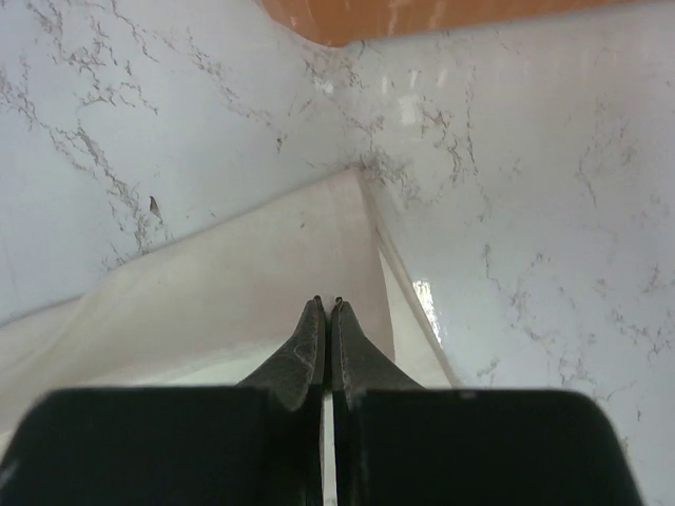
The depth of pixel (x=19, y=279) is 28 centimetres.
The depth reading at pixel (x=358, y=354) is 9 centimetres.
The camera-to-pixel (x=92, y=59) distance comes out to 27 centimetres.
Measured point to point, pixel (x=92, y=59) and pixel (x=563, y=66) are 30 centimetres apart.
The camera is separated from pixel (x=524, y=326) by 25 centimetres.
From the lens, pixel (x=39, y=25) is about 27 centimetres away.
